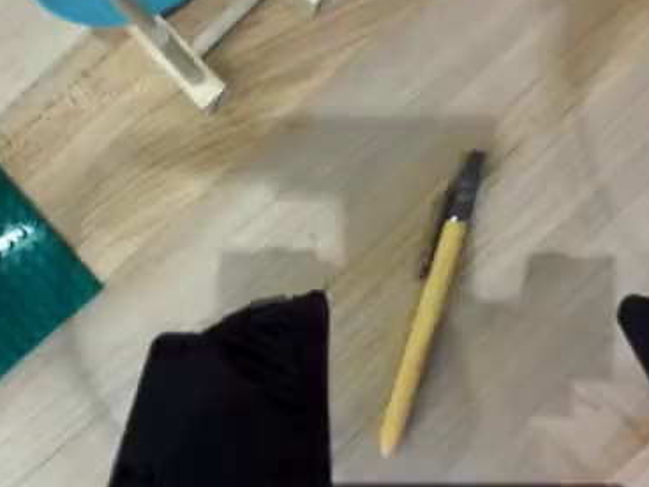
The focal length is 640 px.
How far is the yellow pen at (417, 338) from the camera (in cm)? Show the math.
Real size ≈ 14.6 cm
Edge pixels: (381, 452), (477, 150)
Size in pixels = √((477 - 381)² + (452 - 150)²) = 317 px
Distance from the camera = focal length · real size / size in pixels = 640 · 14.6 / 317 = 29.5 cm
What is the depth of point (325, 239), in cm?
30.1
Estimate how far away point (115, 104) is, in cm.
30.0
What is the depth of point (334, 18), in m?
0.297
